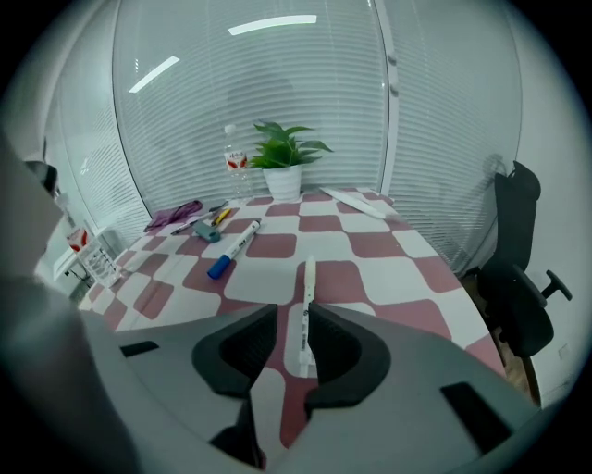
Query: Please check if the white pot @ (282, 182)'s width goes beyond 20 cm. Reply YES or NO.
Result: NO
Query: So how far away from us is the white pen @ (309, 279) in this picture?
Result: The depth is 16.3 cm.
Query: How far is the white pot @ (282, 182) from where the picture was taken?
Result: Estimated at 34.2 cm.
